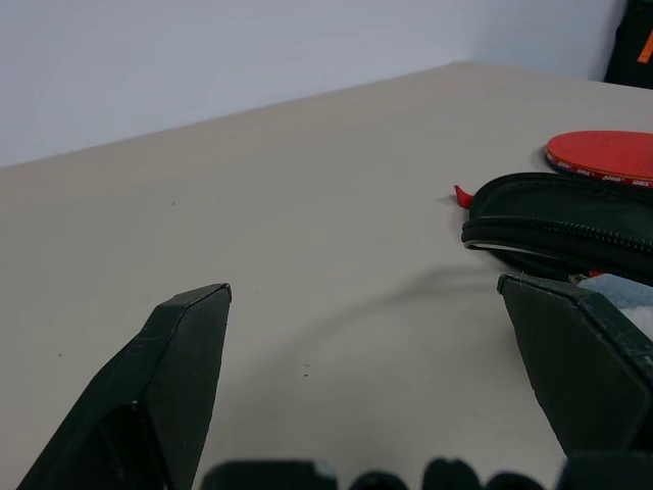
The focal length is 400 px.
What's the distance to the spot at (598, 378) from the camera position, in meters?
0.068
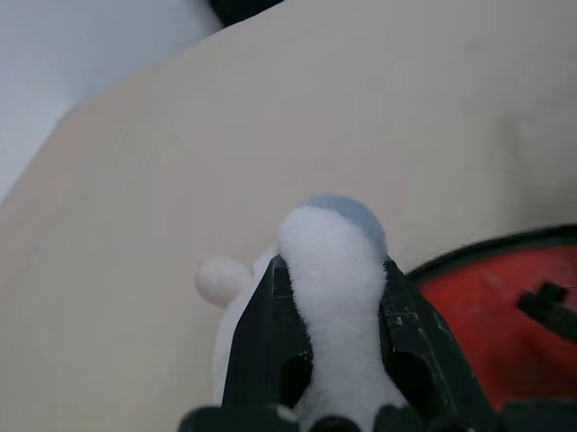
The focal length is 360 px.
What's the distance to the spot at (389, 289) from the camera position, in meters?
0.071
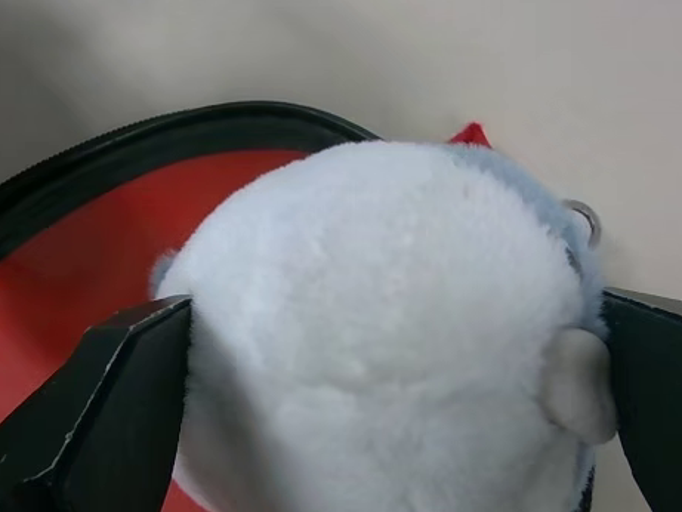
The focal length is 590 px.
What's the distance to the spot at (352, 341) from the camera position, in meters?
0.080
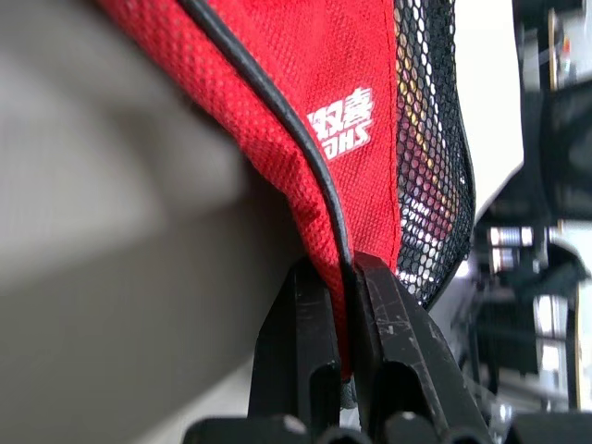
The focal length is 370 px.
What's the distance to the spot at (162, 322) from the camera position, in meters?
0.080
